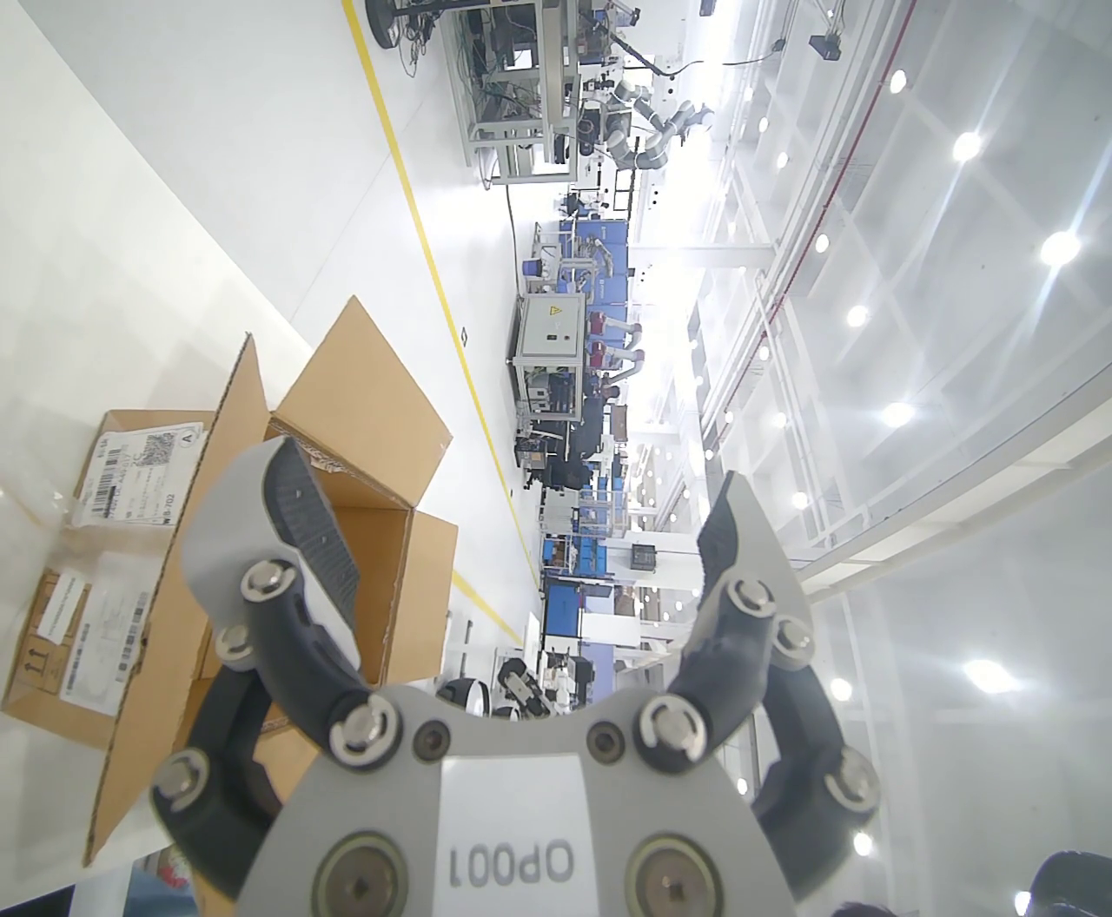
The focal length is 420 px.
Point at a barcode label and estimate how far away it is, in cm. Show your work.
Pixel: (106, 488)
Opposite edges: (99, 516), (117, 448)
Apparent size = sqrt((117 - 99)**2 + (516 - 448)**2) = 70 px
Real size ~ 5.7 cm
Depth = focal length * real size / apparent size = 420 * 5.7 / 70 = 34.2 cm
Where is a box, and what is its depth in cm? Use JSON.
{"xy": [376, 440], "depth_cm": 44.4}
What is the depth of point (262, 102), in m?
1.230
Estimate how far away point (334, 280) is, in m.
1.695
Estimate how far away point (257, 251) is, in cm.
128.8
